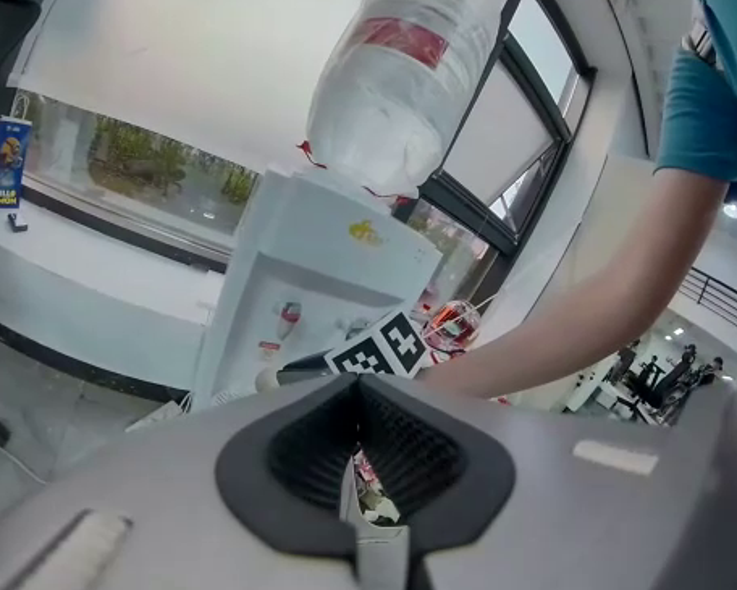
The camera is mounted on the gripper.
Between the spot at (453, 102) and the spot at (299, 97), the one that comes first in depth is the spot at (453, 102).
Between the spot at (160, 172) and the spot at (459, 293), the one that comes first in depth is the spot at (160, 172).
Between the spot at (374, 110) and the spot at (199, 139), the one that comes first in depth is the spot at (374, 110).
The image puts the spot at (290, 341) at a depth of 37.3 cm.
